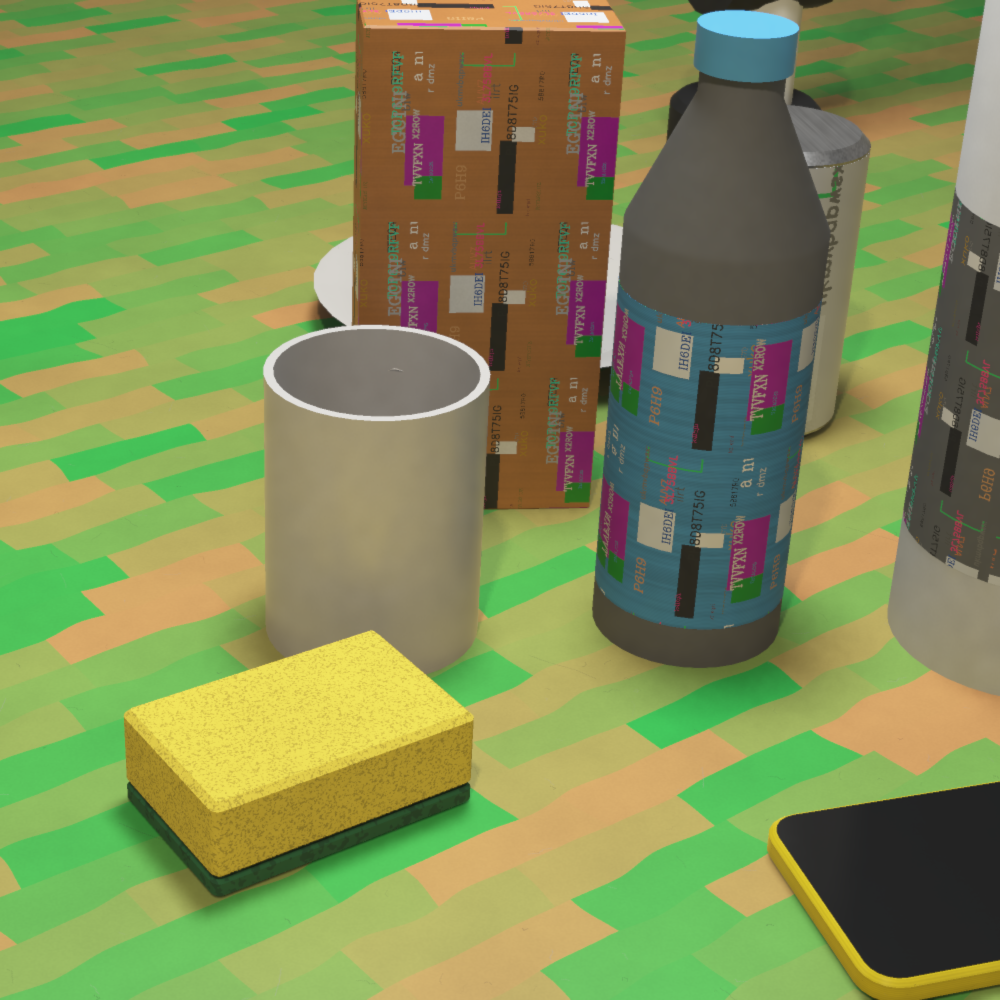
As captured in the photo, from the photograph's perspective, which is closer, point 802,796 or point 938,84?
point 802,796

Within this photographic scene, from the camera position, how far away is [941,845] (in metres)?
0.58

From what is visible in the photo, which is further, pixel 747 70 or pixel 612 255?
pixel 612 255

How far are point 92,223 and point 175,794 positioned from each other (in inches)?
19.57

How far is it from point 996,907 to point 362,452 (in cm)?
22.5

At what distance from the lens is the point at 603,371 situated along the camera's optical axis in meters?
0.88

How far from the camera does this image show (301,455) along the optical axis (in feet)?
2.06

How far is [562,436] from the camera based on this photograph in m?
0.75

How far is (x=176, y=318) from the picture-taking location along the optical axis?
35.60 inches

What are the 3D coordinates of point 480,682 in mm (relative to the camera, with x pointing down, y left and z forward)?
(59, 6, 661)

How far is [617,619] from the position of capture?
26.79 inches

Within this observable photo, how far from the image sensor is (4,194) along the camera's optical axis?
1.03 meters

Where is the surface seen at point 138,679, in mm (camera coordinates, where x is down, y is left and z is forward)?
(57, 115, 654)

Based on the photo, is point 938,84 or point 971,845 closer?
point 971,845

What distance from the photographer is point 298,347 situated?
66.2 centimetres

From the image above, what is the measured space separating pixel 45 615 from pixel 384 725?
0.520 feet

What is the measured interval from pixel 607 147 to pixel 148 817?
0.28m
